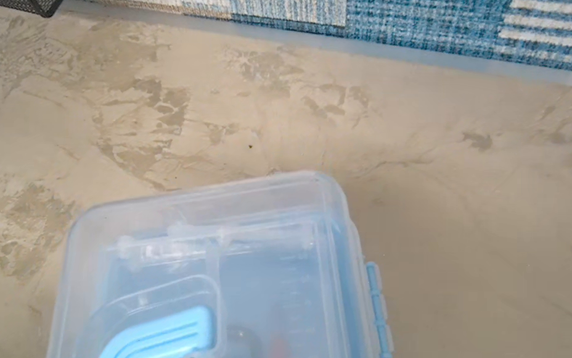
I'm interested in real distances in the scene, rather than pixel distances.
The vector from the spot at pixel (560, 225) to the spot at pixel (400, 310) has a length of 12.7 cm.
The vector from the spot at pixel (29, 228) to the spot at pixel (538, 134) has a length of 43.8 cm.
The vector from the spot at pixel (401, 23) to the spot at pixel (69, 20) has a length of 39.0 cm.
